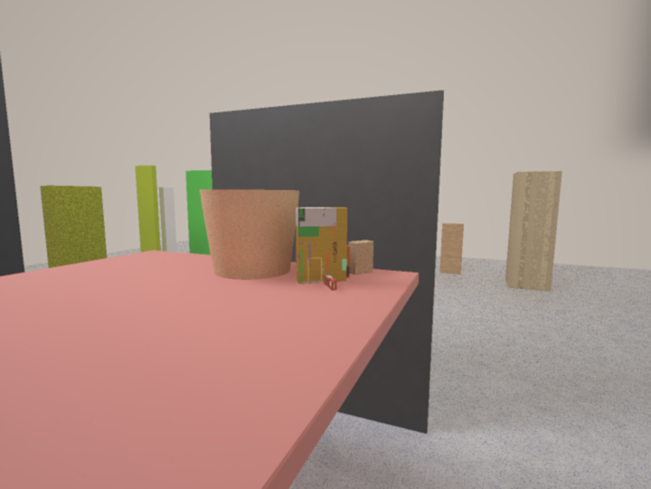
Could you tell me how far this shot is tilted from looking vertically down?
82°

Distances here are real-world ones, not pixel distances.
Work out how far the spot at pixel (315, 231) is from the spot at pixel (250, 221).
14.3 centimetres

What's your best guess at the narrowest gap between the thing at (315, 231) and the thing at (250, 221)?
4.9 centimetres

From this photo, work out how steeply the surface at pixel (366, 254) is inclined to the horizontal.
90°

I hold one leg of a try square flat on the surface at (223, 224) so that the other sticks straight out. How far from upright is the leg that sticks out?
83°

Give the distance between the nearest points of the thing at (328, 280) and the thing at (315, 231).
1.8 centimetres

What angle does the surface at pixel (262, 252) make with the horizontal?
82°

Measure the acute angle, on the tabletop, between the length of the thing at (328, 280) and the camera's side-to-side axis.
73°

